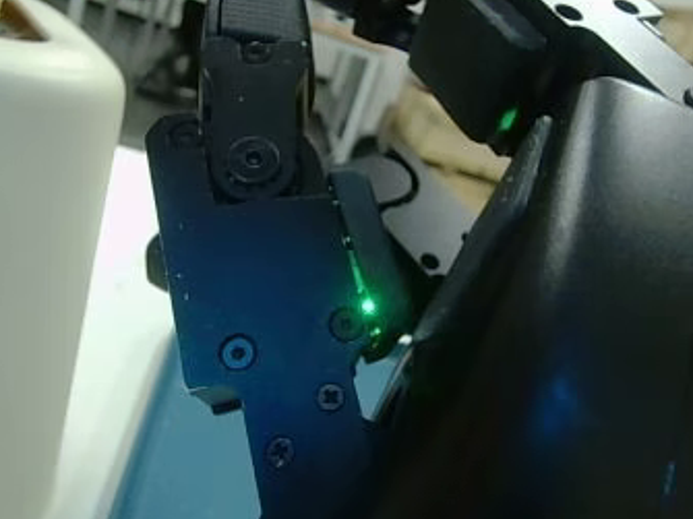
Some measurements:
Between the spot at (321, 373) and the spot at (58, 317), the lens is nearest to the spot at (321, 373).
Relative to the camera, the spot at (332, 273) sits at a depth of 7.7 cm.
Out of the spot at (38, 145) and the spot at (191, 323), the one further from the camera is the spot at (38, 145).
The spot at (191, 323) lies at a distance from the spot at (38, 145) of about 8.7 cm.
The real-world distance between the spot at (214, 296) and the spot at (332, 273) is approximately 1.4 cm.
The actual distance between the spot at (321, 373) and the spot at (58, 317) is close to 12.0 cm.
